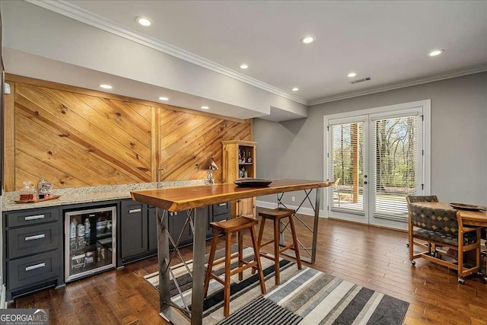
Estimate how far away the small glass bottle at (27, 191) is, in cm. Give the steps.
Edge pixels: (27, 180), (27, 201)
Physical size ≈ 23.3 cm
Size in the image = 201 - 180 = 21 px
Focal length ≈ 230 px
Depth = focal length · physical size / size in the image = 230 · 23.3 / 21 = 255.2 cm
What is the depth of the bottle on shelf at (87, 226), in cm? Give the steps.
Edge pixels: (87, 217), (87, 238)
Physical size ≈ 25.6 cm
Size in the image = 238 - 217 = 21 px
Depth = focal length · physical size / size in the image = 230 · 25.6 / 21 = 280.4 cm
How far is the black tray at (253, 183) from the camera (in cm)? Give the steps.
Edge pixels: (233, 182), (272, 182)
Physical size ≈ 37.8 cm
Size in the image = 272 - 233 = 39 px
Depth = focal length · physical size / size in the image = 230 · 37.8 / 39 = 222.9 cm
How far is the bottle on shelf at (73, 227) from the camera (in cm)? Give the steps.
Edge pixels: (73, 218), (73, 239)
Physical size ≈ 24.9 cm
Size in the image = 239 - 218 = 21 px
Depth = focal length · physical size / size in the image = 230 · 24.9 / 21 = 272.7 cm
